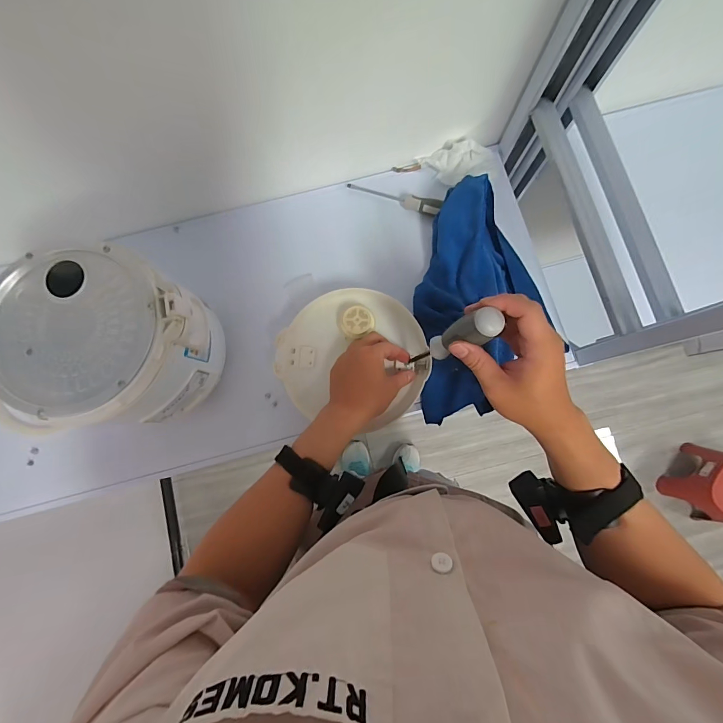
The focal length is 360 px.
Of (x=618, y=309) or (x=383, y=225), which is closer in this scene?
(x=618, y=309)

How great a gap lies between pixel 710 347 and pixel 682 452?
17.94 inches

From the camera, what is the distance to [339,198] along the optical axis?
1.958 feet

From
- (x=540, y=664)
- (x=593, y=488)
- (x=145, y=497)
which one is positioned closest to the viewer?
(x=540, y=664)

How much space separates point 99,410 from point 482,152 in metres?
0.663

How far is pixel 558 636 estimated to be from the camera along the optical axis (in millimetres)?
198

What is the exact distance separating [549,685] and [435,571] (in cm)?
9.2

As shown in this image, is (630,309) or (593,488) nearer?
(593,488)

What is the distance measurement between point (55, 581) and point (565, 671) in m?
1.234

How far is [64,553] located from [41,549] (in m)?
0.069

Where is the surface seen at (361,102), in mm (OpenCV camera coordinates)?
(0, -402, 554)

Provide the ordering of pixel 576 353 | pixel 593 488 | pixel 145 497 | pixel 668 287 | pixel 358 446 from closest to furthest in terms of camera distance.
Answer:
pixel 593 488 < pixel 668 287 < pixel 576 353 < pixel 145 497 < pixel 358 446

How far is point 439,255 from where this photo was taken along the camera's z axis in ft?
1.800

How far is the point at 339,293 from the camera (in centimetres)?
53.4

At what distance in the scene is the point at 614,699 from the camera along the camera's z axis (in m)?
0.172

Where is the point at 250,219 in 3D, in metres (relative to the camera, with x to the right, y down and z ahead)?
(-0.185, -0.236, 0.594)

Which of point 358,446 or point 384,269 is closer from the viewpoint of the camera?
point 384,269

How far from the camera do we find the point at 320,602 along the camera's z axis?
0.736ft

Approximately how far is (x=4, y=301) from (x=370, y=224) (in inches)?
18.94

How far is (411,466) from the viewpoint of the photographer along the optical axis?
56.80 inches

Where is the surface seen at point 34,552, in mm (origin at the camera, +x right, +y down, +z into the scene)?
(-801, 468, 874)

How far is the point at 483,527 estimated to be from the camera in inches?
11.92

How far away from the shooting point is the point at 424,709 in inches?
6.54
